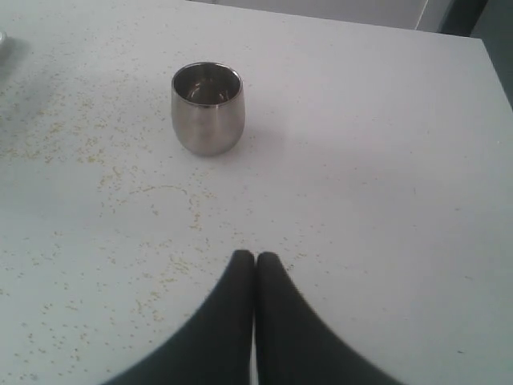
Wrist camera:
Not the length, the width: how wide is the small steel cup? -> 6.9 cm
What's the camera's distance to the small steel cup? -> 40.6 cm
